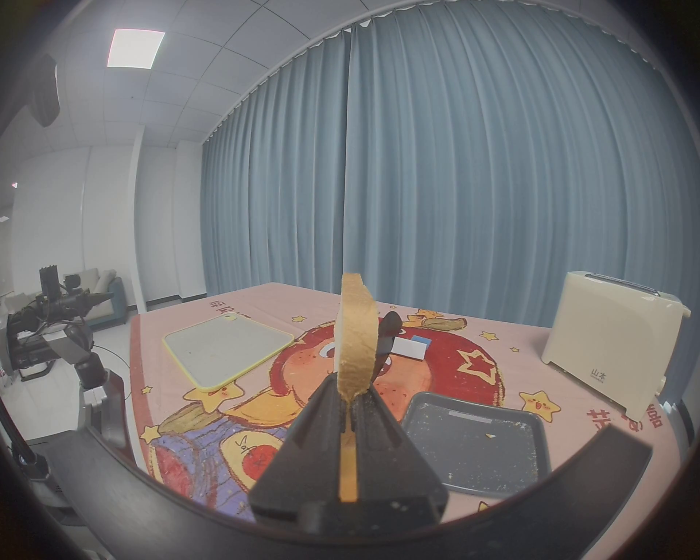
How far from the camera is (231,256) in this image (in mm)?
2123

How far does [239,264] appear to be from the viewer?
6.645 ft

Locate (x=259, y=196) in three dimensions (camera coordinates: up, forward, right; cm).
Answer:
(80.0, 161.1, -86.3)

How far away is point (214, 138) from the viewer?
2116 millimetres

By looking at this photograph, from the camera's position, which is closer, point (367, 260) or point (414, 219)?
point (414, 219)

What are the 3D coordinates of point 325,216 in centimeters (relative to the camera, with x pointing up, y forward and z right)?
(42.8, 122.0, -16.2)

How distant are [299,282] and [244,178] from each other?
135.6 cm

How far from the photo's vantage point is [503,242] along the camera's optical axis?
28.33 inches

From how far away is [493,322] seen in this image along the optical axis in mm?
402

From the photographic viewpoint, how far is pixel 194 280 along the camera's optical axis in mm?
2708

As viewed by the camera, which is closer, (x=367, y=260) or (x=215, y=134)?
(x=367, y=260)

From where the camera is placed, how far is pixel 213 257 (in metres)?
2.505

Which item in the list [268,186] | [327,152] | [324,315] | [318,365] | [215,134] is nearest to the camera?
[318,365]

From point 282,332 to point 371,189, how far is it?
37.84 inches

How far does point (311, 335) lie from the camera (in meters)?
0.370

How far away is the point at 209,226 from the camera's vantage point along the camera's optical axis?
2442 mm

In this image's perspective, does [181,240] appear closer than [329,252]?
No

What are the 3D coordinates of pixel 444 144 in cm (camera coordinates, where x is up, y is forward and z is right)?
(67.7, 76.0, 47.2)

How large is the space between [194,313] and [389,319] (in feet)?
1.750

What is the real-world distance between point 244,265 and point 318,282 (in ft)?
3.728

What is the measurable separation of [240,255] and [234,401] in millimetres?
2161

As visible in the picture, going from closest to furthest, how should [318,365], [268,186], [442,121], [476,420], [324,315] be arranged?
[476,420] → [318,365] → [324,315] → [442,121] → [268,186]

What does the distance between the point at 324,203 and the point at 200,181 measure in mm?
2994
